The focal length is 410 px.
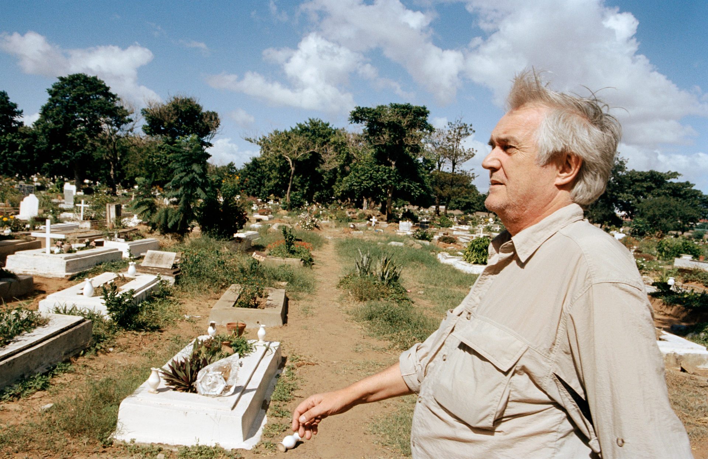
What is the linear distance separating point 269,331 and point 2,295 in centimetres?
383

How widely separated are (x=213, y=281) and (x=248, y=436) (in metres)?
4.58

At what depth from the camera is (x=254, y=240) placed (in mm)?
13055

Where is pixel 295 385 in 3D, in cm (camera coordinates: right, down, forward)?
(-61, 162, 423)

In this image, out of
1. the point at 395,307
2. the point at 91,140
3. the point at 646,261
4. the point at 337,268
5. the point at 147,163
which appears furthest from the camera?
the point at 91,140

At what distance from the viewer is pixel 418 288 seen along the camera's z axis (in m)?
9.25

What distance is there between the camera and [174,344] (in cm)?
485

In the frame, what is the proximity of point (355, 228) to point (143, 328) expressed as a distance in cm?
1525

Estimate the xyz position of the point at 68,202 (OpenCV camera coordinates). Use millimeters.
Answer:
(-10559, -1009, 15008)

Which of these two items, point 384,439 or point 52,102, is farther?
point 52,102

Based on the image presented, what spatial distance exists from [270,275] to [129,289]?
273cm

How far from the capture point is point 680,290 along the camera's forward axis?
31.1 ft

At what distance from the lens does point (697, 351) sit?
17.5 ft

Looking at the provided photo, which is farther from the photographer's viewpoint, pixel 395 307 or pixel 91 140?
pixel 91 140

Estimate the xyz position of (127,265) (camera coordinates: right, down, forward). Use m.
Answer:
(-4.42, 0.70, 7.91)

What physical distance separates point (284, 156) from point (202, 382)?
2564 centimetres

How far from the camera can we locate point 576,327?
91 centimetres

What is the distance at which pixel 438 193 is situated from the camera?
110 feet

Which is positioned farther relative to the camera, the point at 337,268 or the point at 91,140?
the point at 91,140

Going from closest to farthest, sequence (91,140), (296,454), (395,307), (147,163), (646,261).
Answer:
(296,454) → (395,307) → (646,261) → (147,163) → (91,140)

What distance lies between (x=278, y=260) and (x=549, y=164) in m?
9.61

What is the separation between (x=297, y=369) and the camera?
4613mm

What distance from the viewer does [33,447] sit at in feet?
9.23
